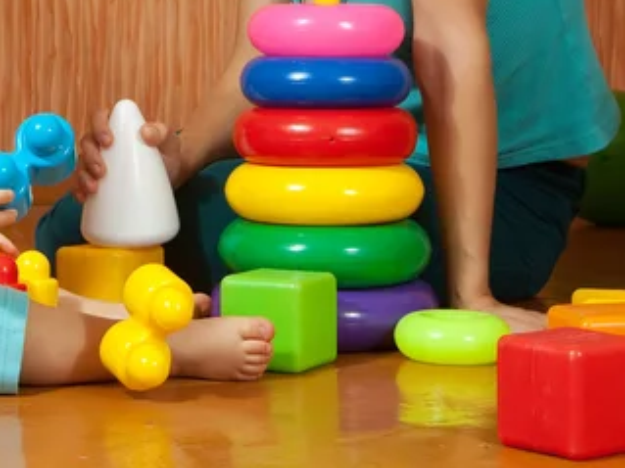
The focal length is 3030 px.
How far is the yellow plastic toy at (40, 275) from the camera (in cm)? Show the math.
Edges: (27, 250), (51, 306)
Actual size ≈ 4.9 cm
Size in the image = √((51 - 27)² + (306 - 250)²) = 61 px
Distance = focal length · actual size / size in the image = 3030 · 4.9 / 61 = 243.4 cm
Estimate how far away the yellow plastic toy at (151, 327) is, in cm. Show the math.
Edges: (172, 271), (123, 386)
Actual size ≈ 9.2 cm
Size in the image = √((172 - 123)² + (386 - 271)²) = 125 px
Distance = focal length · actual size / size in the image = 3030 · 9.2 / 125 = 223.0 cm
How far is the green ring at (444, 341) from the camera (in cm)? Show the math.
Edges: (394, 329), (509, 333)
Actual size ≈ 8.9 cm
Size in the image = √((509 - 394)² + (333 - 329)²) = 115 px
Distance = focal length · actual size / size in the image = 3030 · 8.9 / 115 = 234.5 cm
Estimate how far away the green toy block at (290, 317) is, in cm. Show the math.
Edges: (216, 309), (337, 309)
Actual size ≈ 9.3 cm
Size in the image = 337 - 216 = 121 px
Distance = focal length · actual size / size in the image = 3030 · 9.3 / 121 = 232.9 cm
